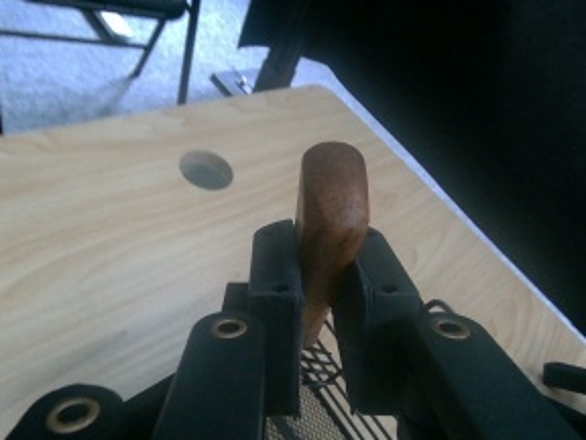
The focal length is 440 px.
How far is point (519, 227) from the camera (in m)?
1.25
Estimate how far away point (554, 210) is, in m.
1.17
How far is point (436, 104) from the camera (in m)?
1.31
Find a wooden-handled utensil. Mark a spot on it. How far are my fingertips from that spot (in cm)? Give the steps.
Where the fingertips would meet: pixel (310, 274), depth ≈ 11.4 cm
Wooden-handled utensil: pixel (332, 218), depth ≈ 8.1 cm
Forward = object depth - fingertip depth = 8.1 - 11.4 = -3.3 cm
Right of the fingertips ≈ 0.1 cm
Down from the fingertips ≈ -1.2 cm
Straight-line distance = sqrt(forward^2 + right^2 + down^2) = sqrt((-3.3)^2 + 0.1^2 + (-1.2)^2) = 3.5 cm
